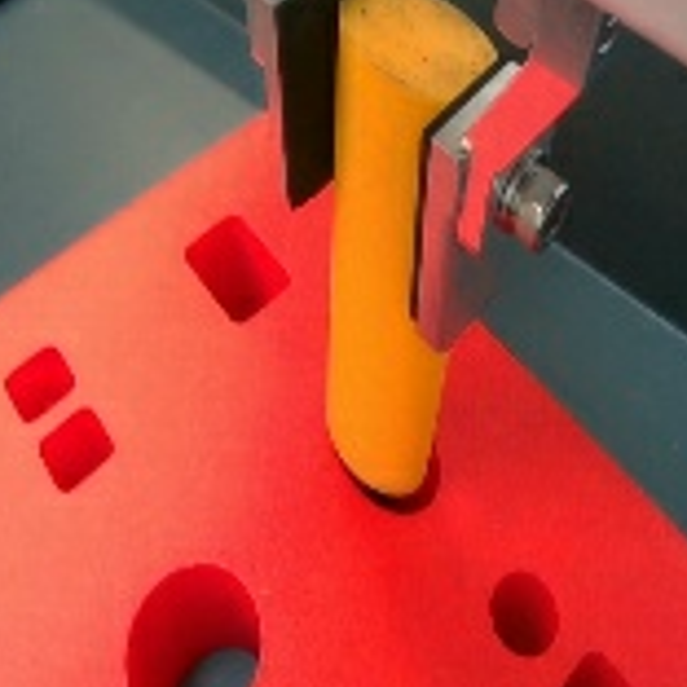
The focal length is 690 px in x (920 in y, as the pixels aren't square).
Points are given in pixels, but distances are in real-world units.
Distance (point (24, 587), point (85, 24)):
29.0 cm
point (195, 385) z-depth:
21.8 cm
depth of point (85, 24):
39.9 cm
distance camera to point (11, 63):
38.4 cm
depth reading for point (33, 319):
23.2 cm
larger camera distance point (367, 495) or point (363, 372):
point (367, 495)
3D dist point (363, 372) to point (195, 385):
7.0 cm
